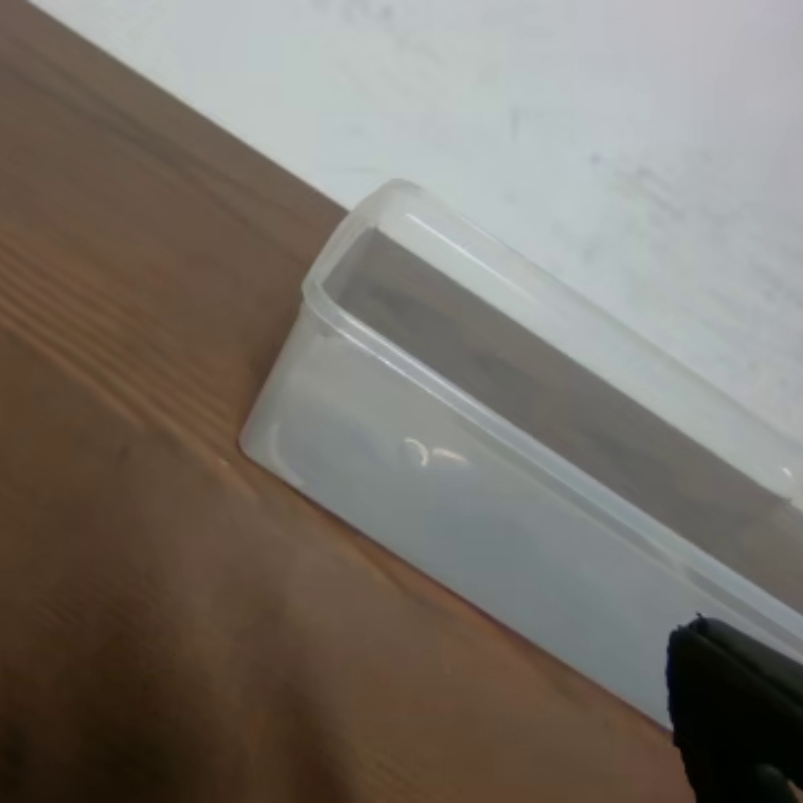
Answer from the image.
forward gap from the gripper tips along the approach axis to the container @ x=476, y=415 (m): 0.177
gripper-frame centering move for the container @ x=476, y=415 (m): right 0.058, then down 0.054
